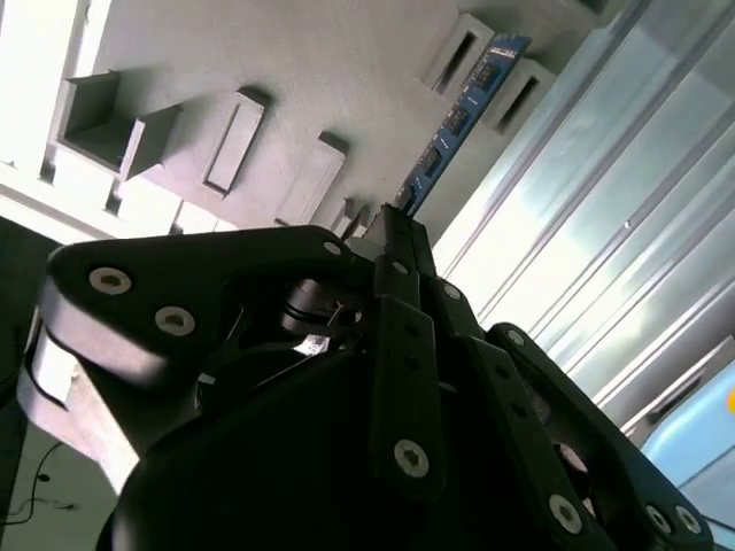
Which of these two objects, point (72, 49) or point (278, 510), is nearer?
point (278, 510)

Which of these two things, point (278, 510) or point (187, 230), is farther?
point (187, 230)

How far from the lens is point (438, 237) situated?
272 mm

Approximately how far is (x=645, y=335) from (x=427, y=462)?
300mm

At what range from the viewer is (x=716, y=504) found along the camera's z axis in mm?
331

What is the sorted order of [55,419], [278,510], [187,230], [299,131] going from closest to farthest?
[278,510] → [55,419] → [299,131] → [187,230]

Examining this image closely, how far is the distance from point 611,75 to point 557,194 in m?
0.066

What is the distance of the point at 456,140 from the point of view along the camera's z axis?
164 mm

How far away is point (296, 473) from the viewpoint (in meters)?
0.064

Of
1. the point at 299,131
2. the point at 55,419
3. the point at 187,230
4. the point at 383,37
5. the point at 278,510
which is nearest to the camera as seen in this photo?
the point at 278,510

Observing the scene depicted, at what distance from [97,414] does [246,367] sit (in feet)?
0.095

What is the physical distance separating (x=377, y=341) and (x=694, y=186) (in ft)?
0.850

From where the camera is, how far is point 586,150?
0.250m

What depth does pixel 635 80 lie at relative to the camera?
23.3 cm

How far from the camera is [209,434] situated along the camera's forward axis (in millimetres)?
64

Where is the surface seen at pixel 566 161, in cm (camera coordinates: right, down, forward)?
(11.2, -6.2, 25.3)

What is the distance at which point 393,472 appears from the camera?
0.208 ft

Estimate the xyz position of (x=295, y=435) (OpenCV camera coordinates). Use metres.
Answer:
(-0.011, 0.025, 0.070)

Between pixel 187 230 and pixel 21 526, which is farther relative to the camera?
pixel 21 526

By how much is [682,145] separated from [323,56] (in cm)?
20.0

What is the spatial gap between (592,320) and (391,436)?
277 millimetres

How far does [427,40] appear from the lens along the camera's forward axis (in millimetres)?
222

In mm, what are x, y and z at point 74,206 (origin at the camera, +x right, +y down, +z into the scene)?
(-179, -40, 276)
